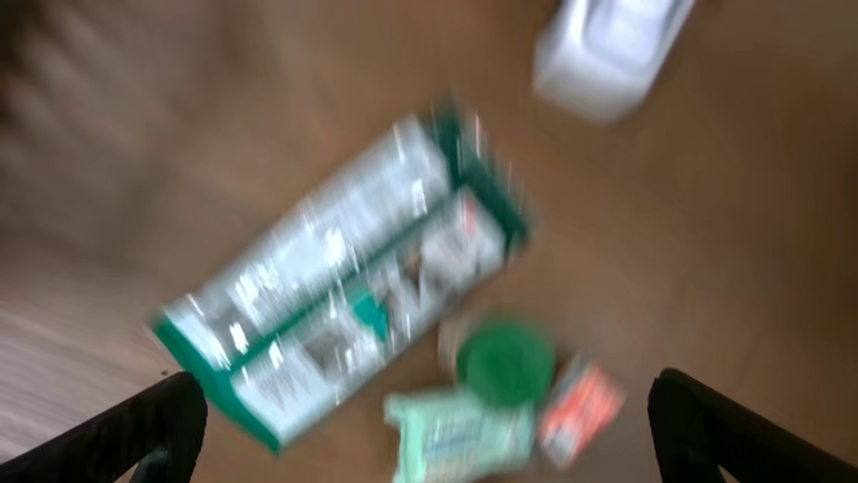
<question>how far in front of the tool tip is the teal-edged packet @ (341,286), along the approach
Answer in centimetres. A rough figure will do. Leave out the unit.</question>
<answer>22</answer>
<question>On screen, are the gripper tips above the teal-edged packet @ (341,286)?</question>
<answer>no</answer>
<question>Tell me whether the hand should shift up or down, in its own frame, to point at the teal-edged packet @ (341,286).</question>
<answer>down</answer>
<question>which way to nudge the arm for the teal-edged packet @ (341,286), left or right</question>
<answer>left</answer>
